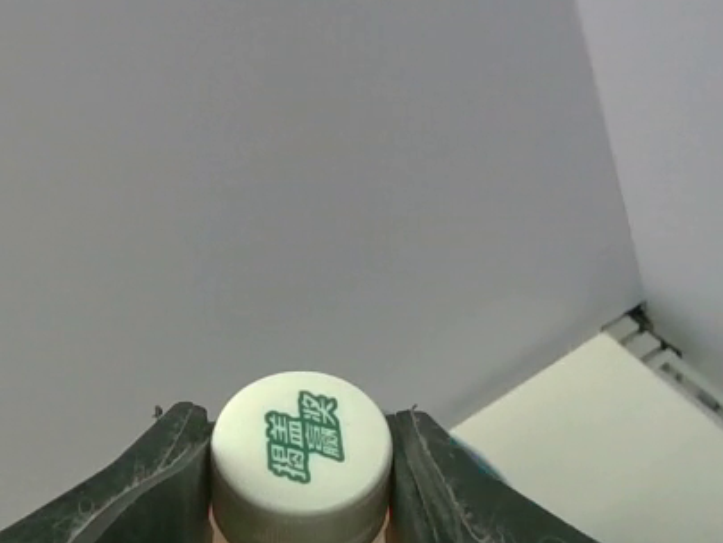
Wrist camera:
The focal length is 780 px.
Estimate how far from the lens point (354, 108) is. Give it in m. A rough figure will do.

0.53 m

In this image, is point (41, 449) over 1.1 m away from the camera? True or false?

False

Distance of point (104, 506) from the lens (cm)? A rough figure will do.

9 cm

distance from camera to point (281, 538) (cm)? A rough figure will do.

11 cm

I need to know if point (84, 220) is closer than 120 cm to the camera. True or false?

True

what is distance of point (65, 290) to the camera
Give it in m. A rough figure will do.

0.51 m

